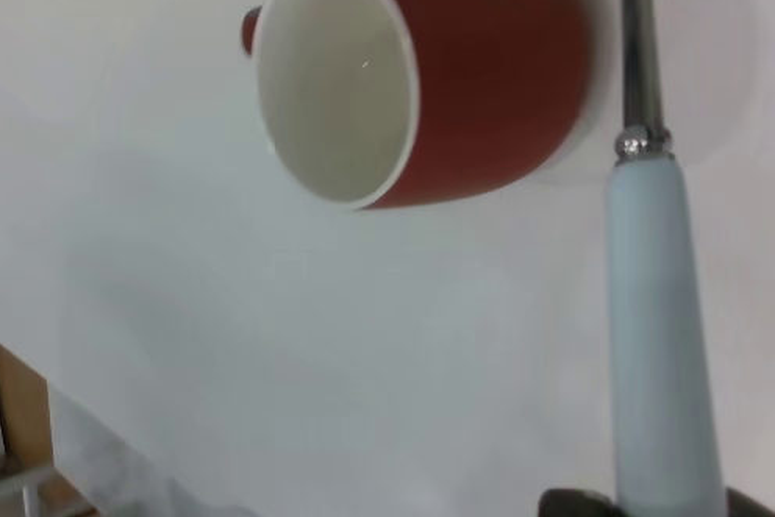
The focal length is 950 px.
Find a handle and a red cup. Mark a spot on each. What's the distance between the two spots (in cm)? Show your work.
Handle: pixel (669, 475), depth ≈ 10.7 cm
Red cup: pixel (422, 53), depth ≈ 27.1 cm
Difference across the image ≈ 9.0 cm
Depth difference = 27.1 - 10.7 = 16.4 cm
Straight-line distance = sqrt(difference across the image^2 + depth difference^2) = sqrt(9.0^2 + 16.4^2) = 18.7 cm
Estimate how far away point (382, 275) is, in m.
0.43
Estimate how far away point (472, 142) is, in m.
0.29
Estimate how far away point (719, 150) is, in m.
0.30
